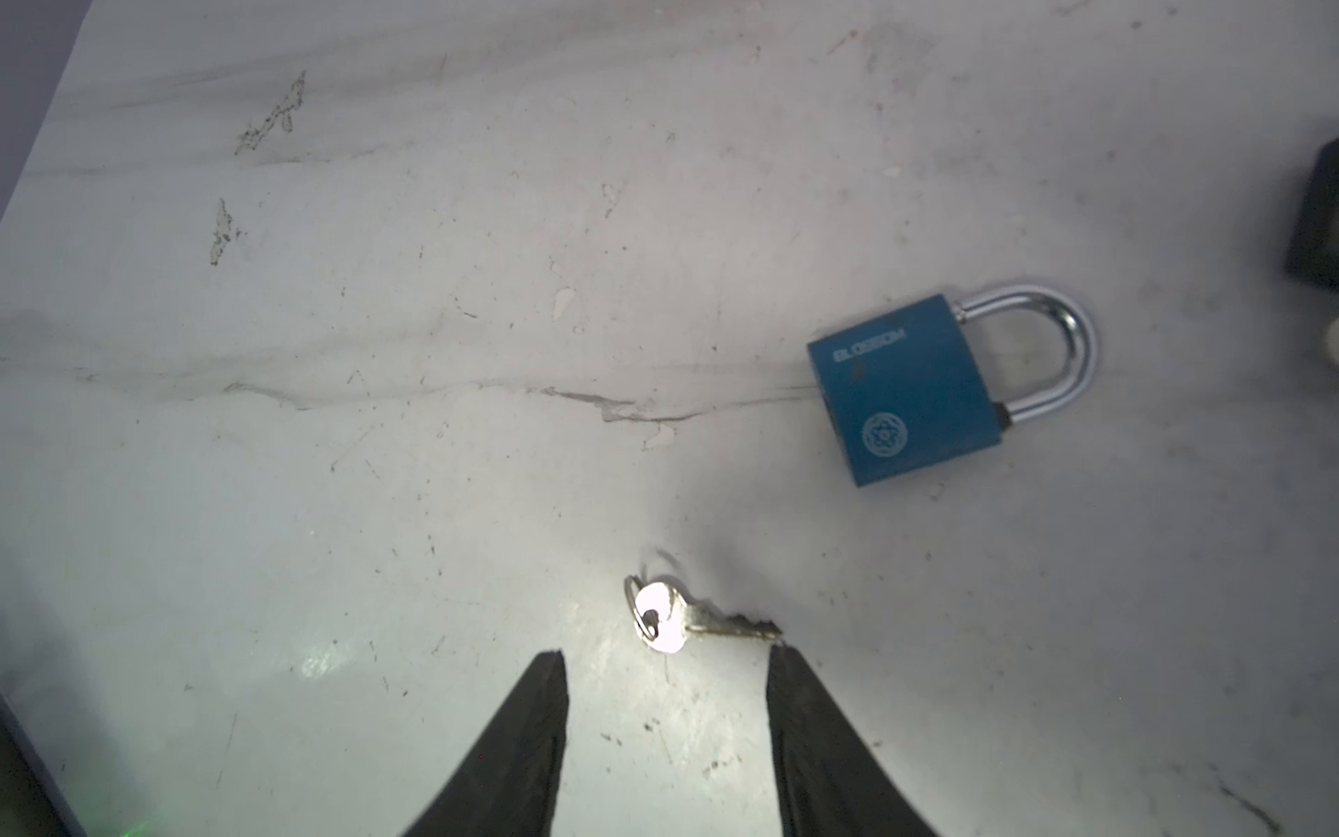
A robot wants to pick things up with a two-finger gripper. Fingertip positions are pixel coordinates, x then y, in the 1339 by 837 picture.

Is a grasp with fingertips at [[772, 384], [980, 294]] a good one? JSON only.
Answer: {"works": true}

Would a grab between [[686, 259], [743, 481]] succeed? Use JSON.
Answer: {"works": false, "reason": "misses"}

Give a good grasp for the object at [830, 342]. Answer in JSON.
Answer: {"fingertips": [[787, 431], [1025, 347]]}

